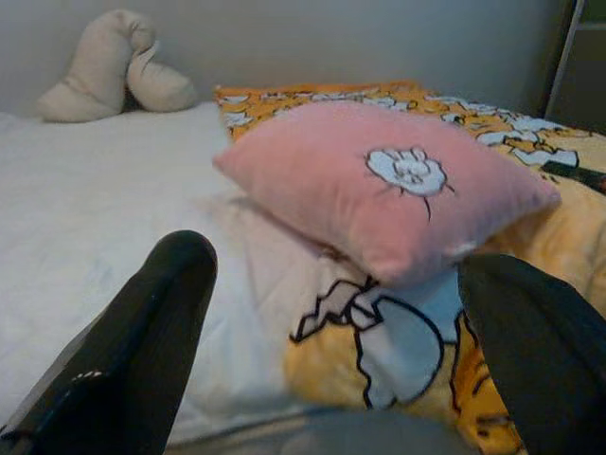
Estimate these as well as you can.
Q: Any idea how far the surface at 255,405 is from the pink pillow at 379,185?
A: The distance is about 24.2 cm.
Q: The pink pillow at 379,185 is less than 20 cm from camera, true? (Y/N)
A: N
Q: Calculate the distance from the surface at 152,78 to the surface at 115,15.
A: That's roughly 21.0 cm.
